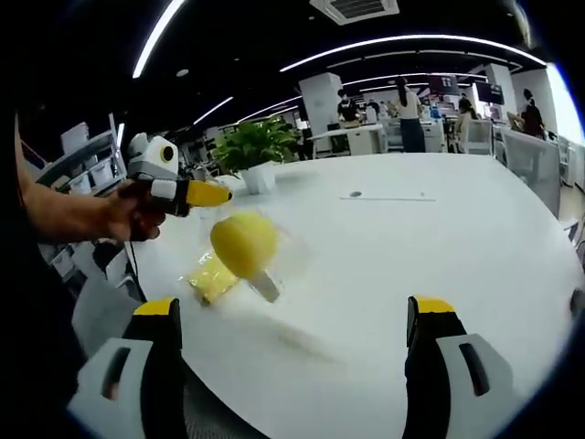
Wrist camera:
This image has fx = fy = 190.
<question>At what distance from the camera does the white table located at (393, 256) appear? Report lengths in centimetres.</question>
<answer>about 30.6 centimeters</answer>
<question>Report the point-to-point distance between the potted plant located at (256, 146) and the white table located at (393, 256). Report lengths in centimetres.</question>
<answer>about 66.7 centimeters</answer>
<question>Please determine whether the potted plant located at (256, 146) is closer to the camera than the flat yellow block located at (211, 277). (Y/N)</question>
<answer>N</answer>
<question>Check the photo: how much farther is the point at (345, 65) than the point at (241, 228)? Report lengths in centimetres.</question>
<answer>about 399.1 centimeters</answer>
<question>How long would a straight line from the point at (172, 145) to the flat yellow block located at (211, 277) be? Report lengths in centimetres.</question>
<answer>about 24.2 centimeters</answer>
<question>How far off is the point at (172, 145) from whoever took this picture? Report lengths in centimetres.</question>
<answer>about 23.5 centimeters</answer>
<question>In this picture, how far from the camera is the point at (292, 275)? Report lengths in centimetres.</question>
<answer>about 34.1 centimeters</answer>
<question>Which is closer: the point at (178, 208), the point at (235, 178)?</question>
<answer>the point at (178, 208)</answer>
